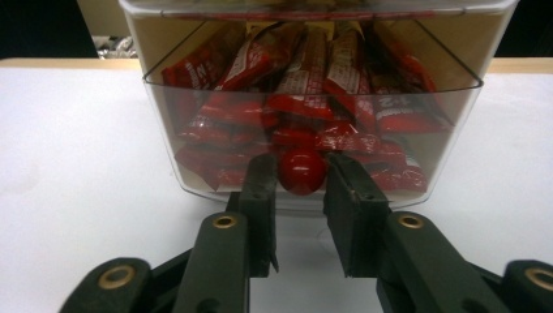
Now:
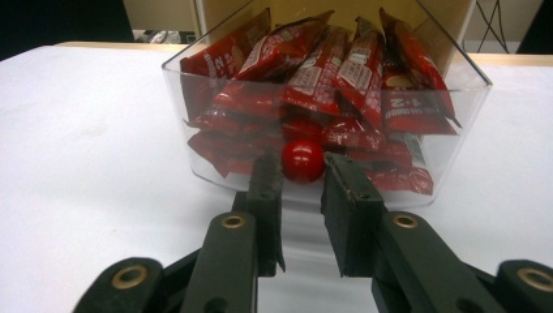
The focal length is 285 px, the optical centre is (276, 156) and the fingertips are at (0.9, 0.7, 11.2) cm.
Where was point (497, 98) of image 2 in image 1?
[489, 112]
